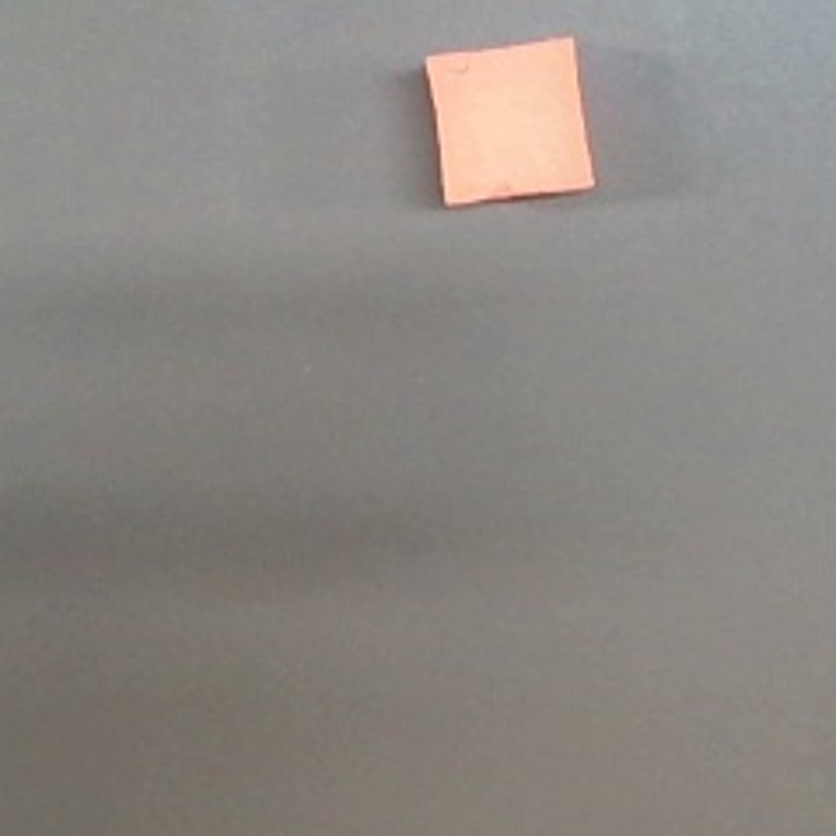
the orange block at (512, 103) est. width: 5.9 cm
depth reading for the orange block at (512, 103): 55.9 cm
